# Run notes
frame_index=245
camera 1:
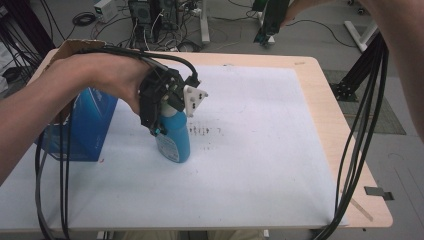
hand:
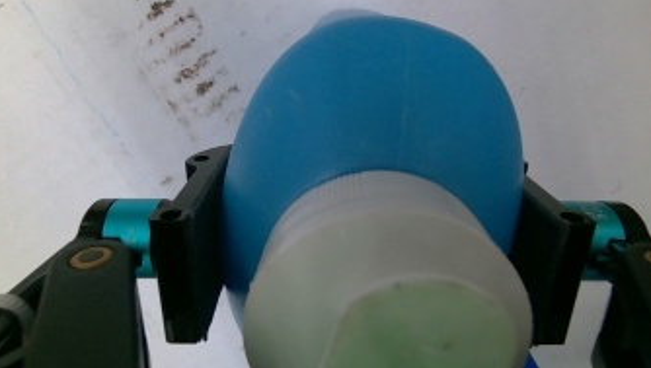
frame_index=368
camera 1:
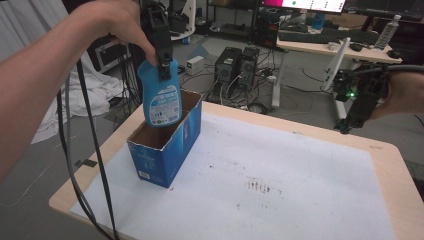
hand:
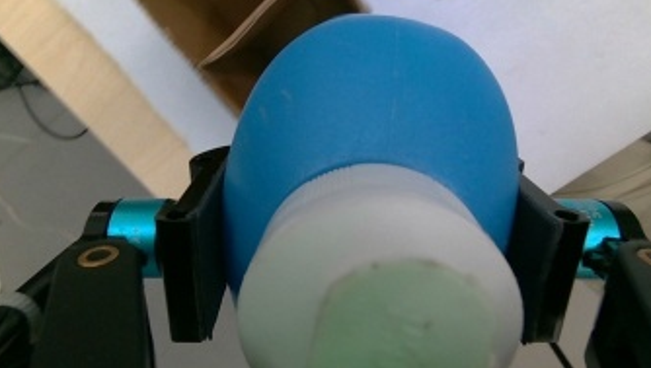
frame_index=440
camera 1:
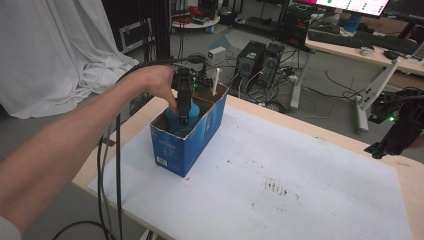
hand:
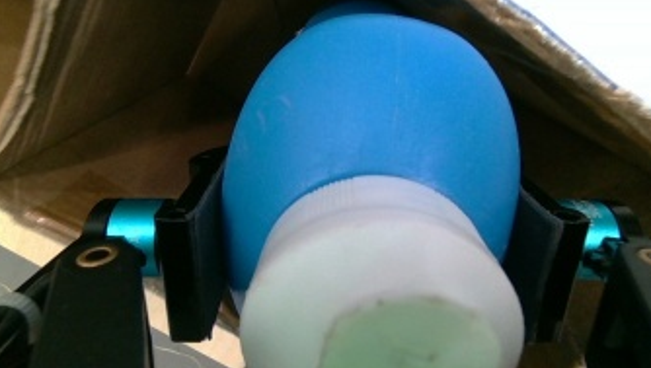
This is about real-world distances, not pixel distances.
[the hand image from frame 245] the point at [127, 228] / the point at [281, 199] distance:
0.03 m
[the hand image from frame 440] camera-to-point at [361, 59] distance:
0.08 m
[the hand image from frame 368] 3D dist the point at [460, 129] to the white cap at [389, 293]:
0.04 m
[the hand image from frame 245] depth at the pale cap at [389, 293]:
0.05 m
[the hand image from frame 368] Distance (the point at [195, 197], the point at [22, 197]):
1.63 m
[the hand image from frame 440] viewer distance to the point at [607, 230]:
0.09 m
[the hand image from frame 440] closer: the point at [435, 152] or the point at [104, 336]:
the point at [104, 336]
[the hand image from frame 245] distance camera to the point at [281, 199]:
0.08 m
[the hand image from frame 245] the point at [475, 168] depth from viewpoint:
0.08 m
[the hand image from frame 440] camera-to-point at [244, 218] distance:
0.08 m
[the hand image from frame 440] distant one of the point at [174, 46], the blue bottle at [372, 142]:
the point at [174, 46]
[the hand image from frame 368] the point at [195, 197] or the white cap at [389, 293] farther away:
the point at [195, 197]
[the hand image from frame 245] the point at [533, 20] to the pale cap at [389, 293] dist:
0.21 m
